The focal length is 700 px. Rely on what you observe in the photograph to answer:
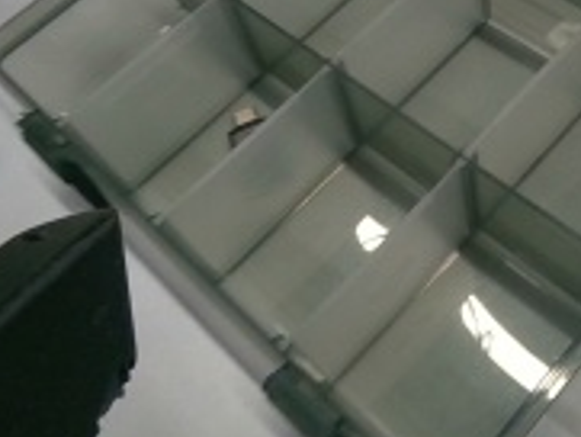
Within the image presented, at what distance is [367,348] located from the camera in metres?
0.195

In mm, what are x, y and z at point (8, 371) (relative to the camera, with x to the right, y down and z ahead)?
(-25, 14, 70)

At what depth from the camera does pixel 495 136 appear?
171mm

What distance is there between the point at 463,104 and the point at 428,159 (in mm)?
42

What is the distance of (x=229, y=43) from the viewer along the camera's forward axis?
0.229 m

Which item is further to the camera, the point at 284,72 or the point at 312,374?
the point at 284,72

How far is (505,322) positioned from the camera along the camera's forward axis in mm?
187

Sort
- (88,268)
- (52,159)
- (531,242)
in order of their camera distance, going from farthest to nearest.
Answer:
(52,159) > (531,242) > (88,268)

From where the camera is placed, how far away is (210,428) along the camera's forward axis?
20.1cm

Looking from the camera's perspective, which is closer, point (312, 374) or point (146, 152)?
point (312, 374)

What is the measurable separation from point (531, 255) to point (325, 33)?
11.5 centimetres

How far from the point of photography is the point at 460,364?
186 mm

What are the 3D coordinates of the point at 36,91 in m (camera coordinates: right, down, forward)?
(-0.084, -0.043, 0.251)

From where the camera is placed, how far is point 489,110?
8.54 inches

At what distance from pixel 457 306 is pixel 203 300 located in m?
0.077

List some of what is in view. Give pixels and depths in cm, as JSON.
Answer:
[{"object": "dividers", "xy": [370, 120], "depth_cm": 20.0}]

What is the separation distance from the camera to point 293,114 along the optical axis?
0.626ft

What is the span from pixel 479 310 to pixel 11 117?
18.8 cm
